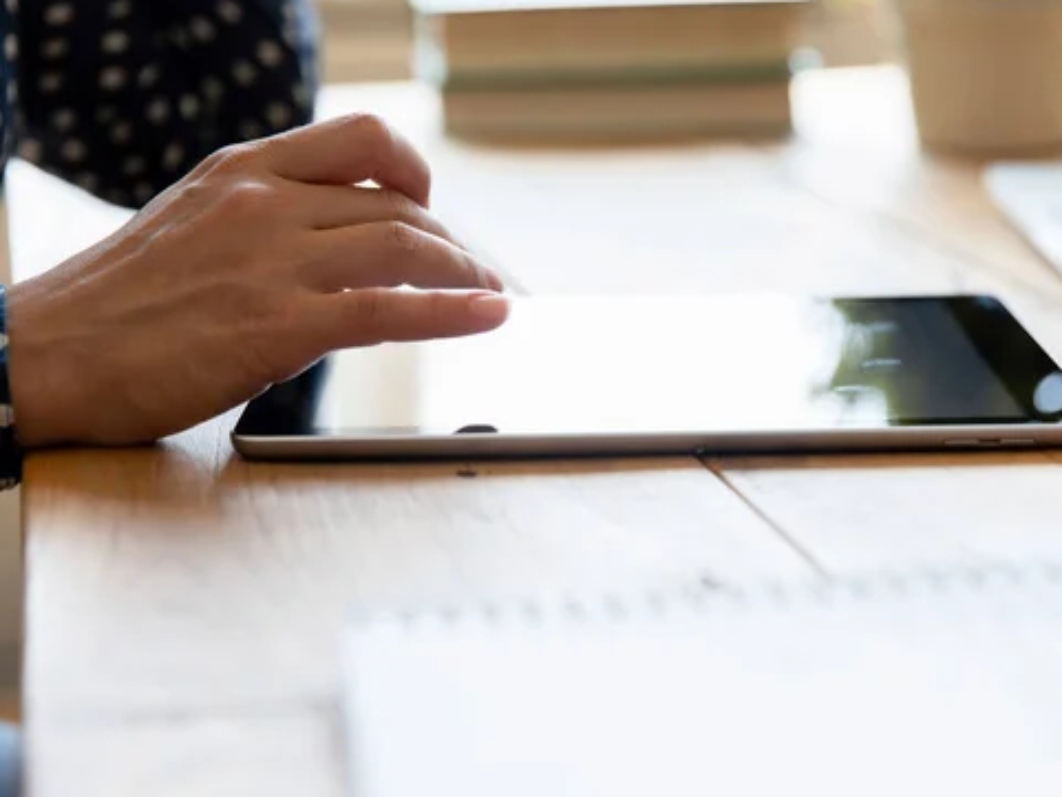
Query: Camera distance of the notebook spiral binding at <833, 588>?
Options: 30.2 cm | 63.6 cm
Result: 63.6 cm
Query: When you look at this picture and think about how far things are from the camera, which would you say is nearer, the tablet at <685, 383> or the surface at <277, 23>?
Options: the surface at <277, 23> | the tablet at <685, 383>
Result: the tablet at <685, 383>
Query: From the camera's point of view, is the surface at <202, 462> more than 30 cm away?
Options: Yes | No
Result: Yes
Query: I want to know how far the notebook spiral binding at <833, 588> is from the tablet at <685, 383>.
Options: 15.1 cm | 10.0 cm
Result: 15.1 cm
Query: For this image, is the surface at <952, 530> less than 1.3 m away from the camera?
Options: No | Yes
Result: Yes
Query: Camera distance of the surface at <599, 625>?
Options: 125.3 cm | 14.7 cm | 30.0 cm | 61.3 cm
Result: 61.3 cm
